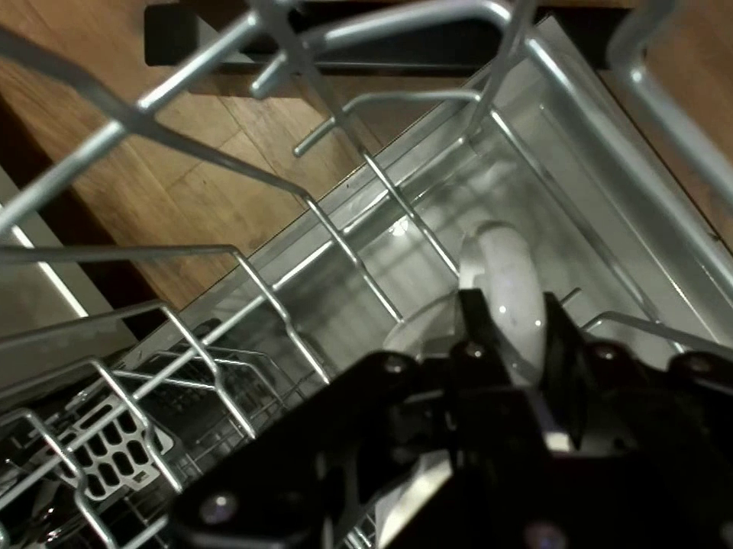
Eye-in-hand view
Can you tell how much farther the camera is from the point at x=185, y=192 than from the point at x=447, y=367? Answer in a sentence. -> The point at x=185, y=192 sits deeper in the scene than the point at x=447, y=367, by 75.6cm.
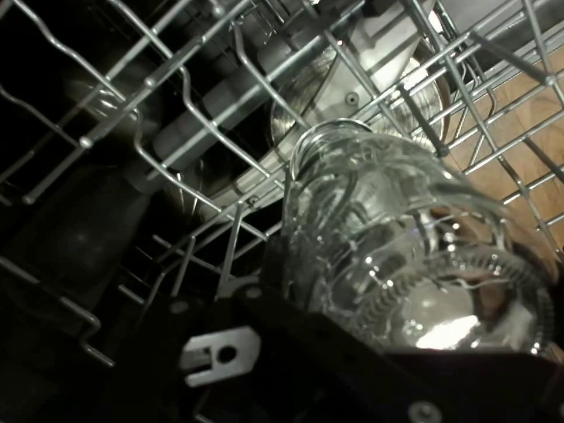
Can you tell how much farther the camera is from the point at x=82, y=252 than from the point at x=461, y=361? Answer in a sentence. -> The point at x=82, y=252 sits deeper in the scene than the point at x=461, y=361, by 15.3cm.
